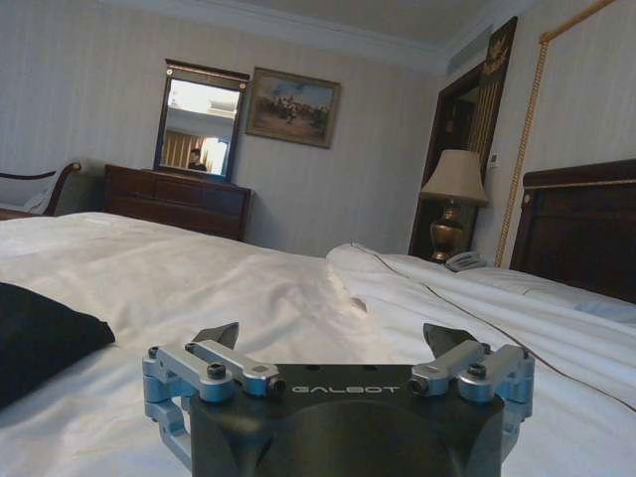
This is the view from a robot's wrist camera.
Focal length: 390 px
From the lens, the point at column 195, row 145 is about 3.54 metres away.
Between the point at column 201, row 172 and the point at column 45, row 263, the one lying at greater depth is the point at column 201, row 172.
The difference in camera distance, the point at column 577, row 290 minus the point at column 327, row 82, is -2.13 metres.
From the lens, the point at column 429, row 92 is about 3.72 metres away.
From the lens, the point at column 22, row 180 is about 3.38 metres away.
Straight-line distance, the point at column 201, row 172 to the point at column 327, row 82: 1.43 metres.
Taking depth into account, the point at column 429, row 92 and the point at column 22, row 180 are 3.79 metres apart.
